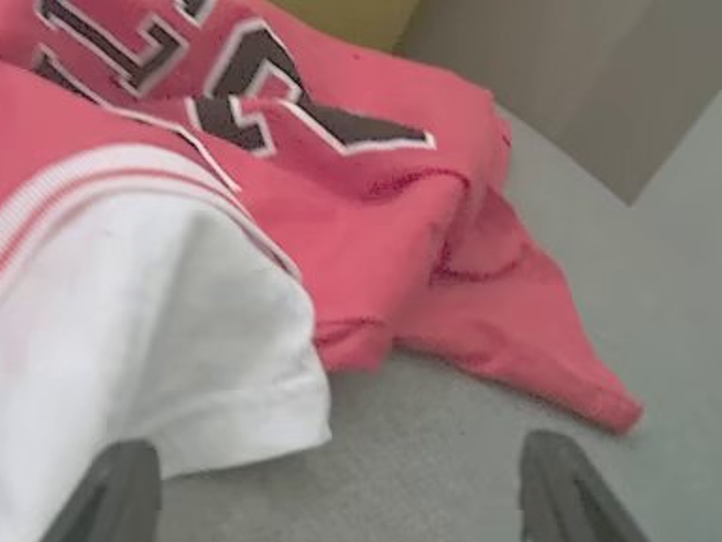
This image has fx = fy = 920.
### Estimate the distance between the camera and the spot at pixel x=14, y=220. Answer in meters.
Roughly 0.190 m.

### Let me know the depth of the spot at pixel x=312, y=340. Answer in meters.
I'd say 0.219 m.

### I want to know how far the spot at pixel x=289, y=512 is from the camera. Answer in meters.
The spot at pixel x=289, y=512 sits about 0.215 m away.

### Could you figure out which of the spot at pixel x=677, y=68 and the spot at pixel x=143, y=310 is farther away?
The farther one is the spot at pixel x=677, y=68.

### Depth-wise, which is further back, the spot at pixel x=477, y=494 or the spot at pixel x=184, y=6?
The spot at pixel x=184, y=6 is further.

